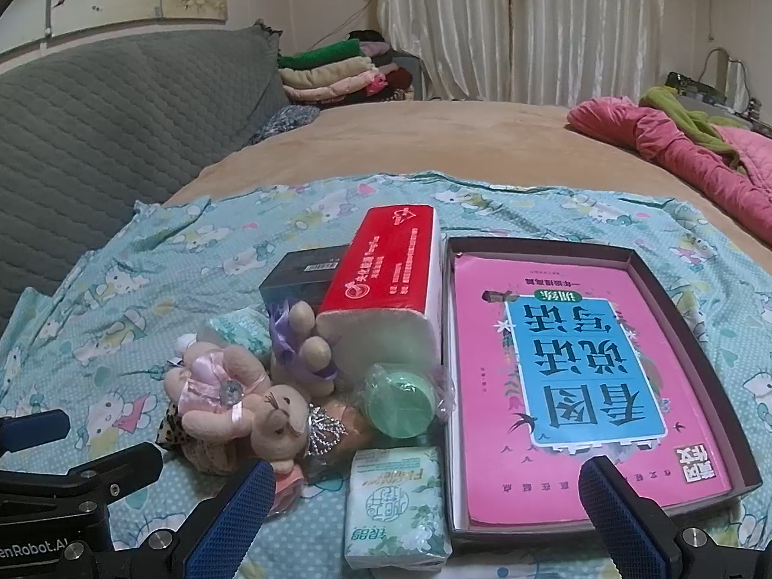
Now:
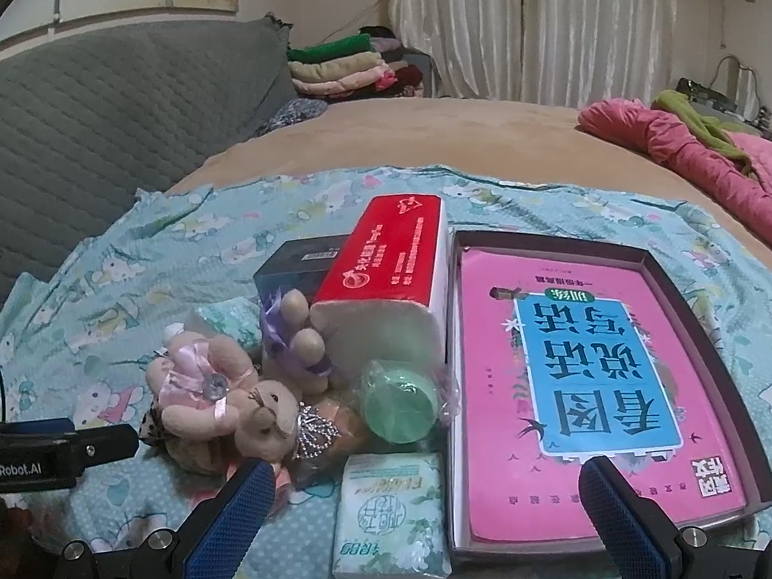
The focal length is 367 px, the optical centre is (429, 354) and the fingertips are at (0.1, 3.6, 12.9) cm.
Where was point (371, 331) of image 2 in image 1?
[372, 337]
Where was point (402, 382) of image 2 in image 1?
[402, 383]
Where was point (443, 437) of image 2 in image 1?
[441, 431]
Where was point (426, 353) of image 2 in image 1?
[423, 356]
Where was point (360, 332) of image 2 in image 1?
[362, 339]
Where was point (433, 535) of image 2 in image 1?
[434, 520]
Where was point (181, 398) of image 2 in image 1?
[200, 404]
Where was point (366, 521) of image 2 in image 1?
[373, 510]
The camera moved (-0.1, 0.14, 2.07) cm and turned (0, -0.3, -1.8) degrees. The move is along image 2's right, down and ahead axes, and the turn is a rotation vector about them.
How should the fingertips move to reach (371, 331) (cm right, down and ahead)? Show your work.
Same point in image 1: (372, 337)
Lens distortion: small
Corrected for the turn = (372, 337) rotated by (0, 0.3, 1.8) degrees = (375, 335)
Shift in x = 375 - 371 = 4 px, too small to triangulate
Depth ≈ 20.9 cm
Right of the camera = (x - centre x) · depth / focal length = (371 - 429) · 20.9 / 367 = -3.3 cm
Down from the camera = (y - centre y) · depth / focal length = (331 - 354) · 20.9 / 367 = -1.3 cm
From the fingertips = (right, down, depth) - fingertips = (-3.3, -1.3, 20.9) - (0.1, 3.6, 12.9) = (-3.4, -4.9, 8.0) cm
Would the fingertips close on that exact spot? no
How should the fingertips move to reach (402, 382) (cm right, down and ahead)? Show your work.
Same point in image 1: (402, 383)
Lens distortion: small
Corrected for the turn = (402, 383) rotated by (0, 0.3, 1.8) degrees = (403, 382)
Shift in x = 403 - 402 = 1 px, too small to triangulate
Depth ≈ 18.9 cm
Right of the camera = (x - centre x) · depth / focal length = (402 - 429) · 18.9 / 367 = -1.4 cm
Down from the camera = (y - centre y) · depth / focal length = (382 - 354) · 18.9 / 367 = 1.4 cm
From the fingertips = (right, down, depth) - fingertips = (-1.4, 1.4, 18.9) - (0.1, 3.6, 12.9) = (-1.5, -2.2, 6.0) cm
Would the fingertips close on that exact spot? no
